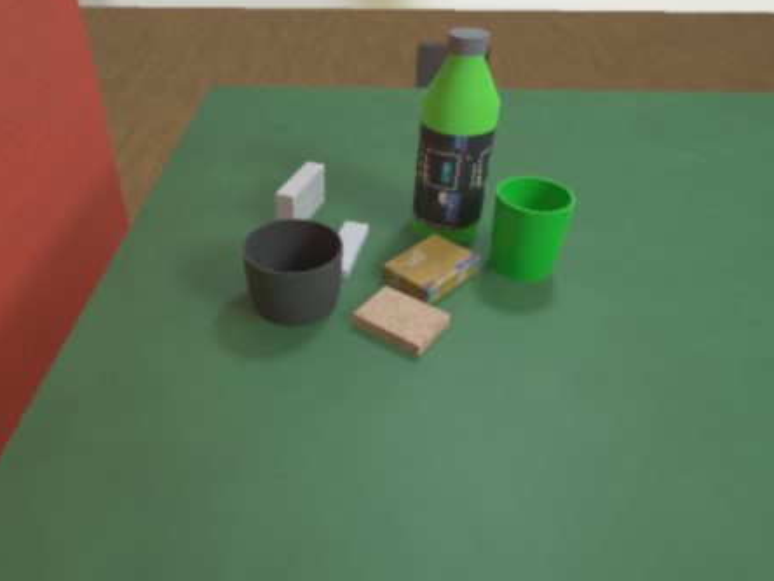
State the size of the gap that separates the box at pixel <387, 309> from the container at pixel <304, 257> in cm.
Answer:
1.9 cm.
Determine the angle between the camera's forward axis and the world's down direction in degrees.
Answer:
52 degrees.
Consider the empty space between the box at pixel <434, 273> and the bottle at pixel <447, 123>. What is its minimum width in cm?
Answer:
1.0 cm.
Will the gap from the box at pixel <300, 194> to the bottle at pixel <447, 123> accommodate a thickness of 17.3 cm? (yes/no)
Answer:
No.
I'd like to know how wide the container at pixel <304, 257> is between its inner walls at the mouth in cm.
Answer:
7.1 cm.
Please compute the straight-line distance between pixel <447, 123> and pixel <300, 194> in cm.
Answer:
14.1 cm.
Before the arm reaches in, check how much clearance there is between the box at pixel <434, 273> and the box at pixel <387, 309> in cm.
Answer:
0.9 cm.
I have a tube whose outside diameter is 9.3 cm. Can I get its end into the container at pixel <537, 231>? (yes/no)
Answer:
No.
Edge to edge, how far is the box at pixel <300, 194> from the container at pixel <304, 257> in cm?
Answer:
5.3 cm.
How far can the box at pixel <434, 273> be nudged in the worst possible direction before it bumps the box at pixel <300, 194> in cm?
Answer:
9.9 cm.
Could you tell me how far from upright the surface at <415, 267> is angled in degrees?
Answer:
90 degrees.
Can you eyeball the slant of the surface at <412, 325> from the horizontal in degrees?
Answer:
0 degrees.
